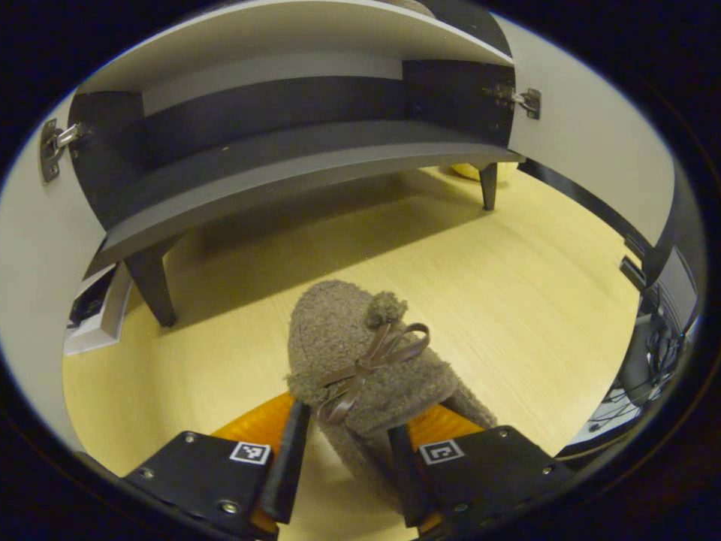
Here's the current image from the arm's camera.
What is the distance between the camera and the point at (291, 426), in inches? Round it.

3in

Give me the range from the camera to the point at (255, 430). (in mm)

73mm

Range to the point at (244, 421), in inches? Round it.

3in

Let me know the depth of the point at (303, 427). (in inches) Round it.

3in

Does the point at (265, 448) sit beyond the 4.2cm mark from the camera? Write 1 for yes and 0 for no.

1

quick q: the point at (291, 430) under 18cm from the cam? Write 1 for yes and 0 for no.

1

